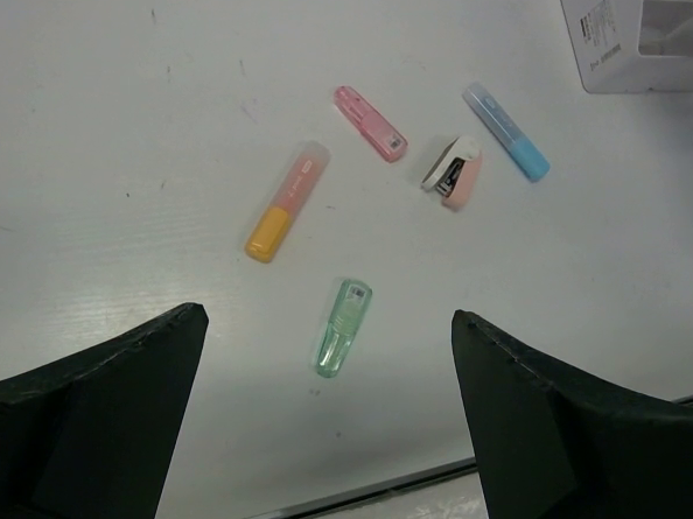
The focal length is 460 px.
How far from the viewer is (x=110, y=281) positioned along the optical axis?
0.35 meters

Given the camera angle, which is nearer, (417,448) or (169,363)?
(169,363)

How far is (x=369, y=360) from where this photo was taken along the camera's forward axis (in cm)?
39.4

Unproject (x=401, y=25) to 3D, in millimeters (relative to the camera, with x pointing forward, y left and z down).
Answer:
(471, -57, -241)

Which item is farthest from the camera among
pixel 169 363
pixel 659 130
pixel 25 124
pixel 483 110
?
pixel 659 130

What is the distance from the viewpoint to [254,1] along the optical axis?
432 mm

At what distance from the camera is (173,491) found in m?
0.34

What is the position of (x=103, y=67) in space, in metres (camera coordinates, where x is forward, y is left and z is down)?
(0.382, 0.204, -0.162)

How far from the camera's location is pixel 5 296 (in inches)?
13.02

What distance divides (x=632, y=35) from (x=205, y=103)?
0.42 metres

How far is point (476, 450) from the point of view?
0.397 ft

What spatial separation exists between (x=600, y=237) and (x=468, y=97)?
20.4 centimetres

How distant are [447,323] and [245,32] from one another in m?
0.33

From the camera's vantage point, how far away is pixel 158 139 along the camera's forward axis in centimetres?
38.3

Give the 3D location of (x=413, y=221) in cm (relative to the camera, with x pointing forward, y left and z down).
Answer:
(43.1, -6.3, -3.6)

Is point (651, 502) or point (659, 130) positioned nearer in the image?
point (651, 502)

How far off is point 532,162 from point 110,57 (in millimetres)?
401

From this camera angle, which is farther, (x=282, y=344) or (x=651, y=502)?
(x=282, y=344)

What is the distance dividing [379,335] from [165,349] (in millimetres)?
295

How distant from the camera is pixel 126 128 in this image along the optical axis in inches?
14.87

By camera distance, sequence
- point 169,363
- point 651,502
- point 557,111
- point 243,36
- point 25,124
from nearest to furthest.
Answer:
point 651,502 < point 169,363 < point 25,124 < point 243,36 < point 557,111

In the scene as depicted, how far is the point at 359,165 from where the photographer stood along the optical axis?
427mm

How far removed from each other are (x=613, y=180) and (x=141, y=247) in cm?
48.6
